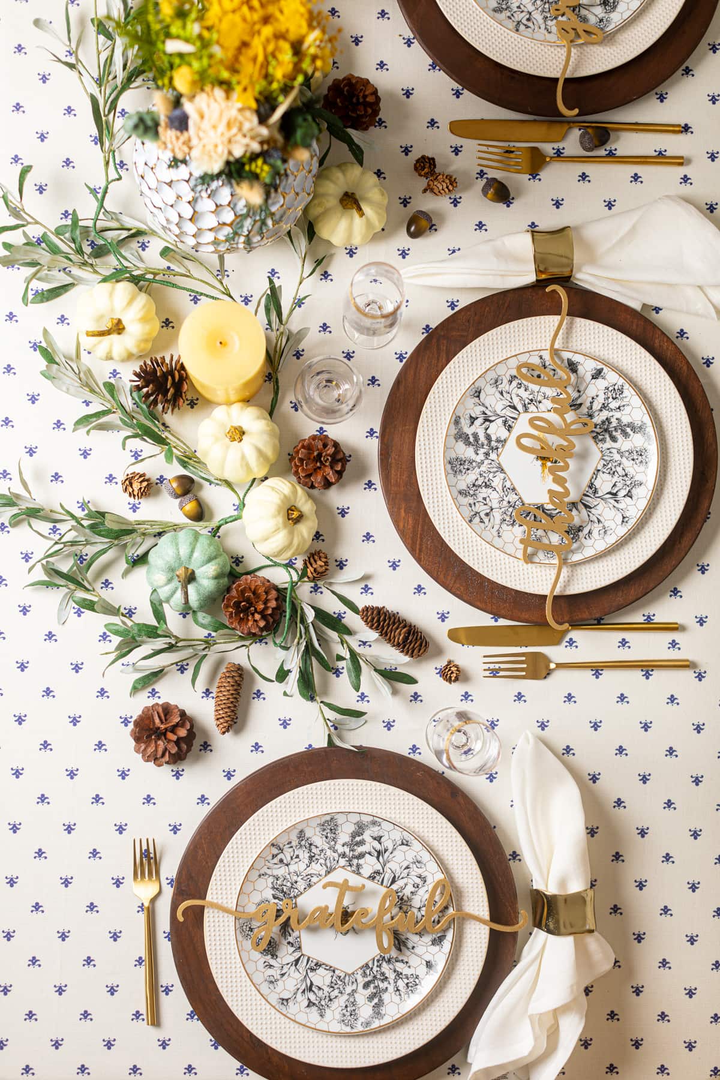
In real life, the gold fork seen at (540, 160) is about 8.0 inches long.
The longest visible dimension of the gold 'grateful' place card seen at (357, 916) is 13.1 inches.
The direct distance between the gold butter knife seen at (545, 633) and the white dinner plate seen at (629, 378) works out to 10.4 inches.
